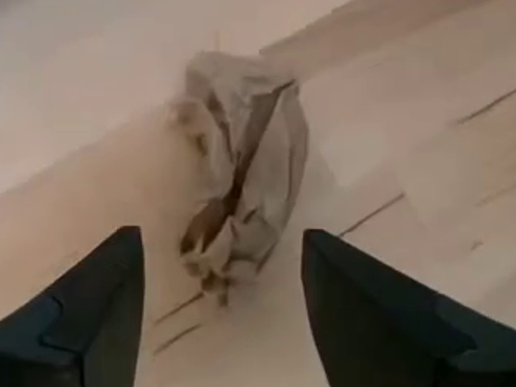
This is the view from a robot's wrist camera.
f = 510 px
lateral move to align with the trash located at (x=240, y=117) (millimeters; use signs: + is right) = +3
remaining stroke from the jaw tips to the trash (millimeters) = 24
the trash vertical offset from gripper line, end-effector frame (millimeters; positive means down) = -24
